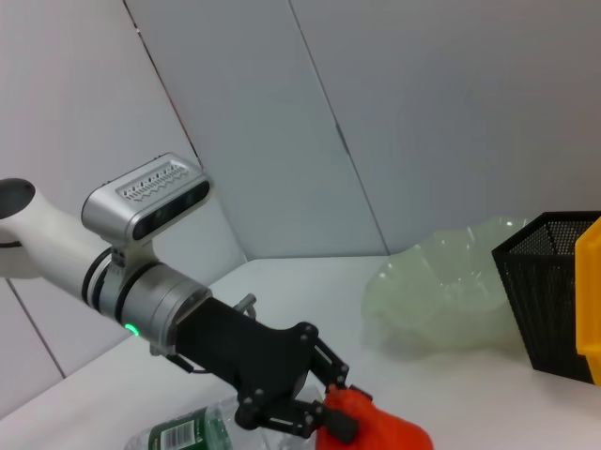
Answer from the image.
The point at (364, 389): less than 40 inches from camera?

Yes

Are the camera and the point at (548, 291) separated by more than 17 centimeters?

Yes

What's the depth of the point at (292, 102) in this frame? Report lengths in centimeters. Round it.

Around 86 centimeters

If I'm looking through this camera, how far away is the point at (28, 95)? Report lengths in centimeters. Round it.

Around 93 centimeters

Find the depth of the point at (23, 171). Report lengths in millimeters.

Around 915 millimeters

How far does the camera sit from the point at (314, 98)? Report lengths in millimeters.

Around 828 millimeters

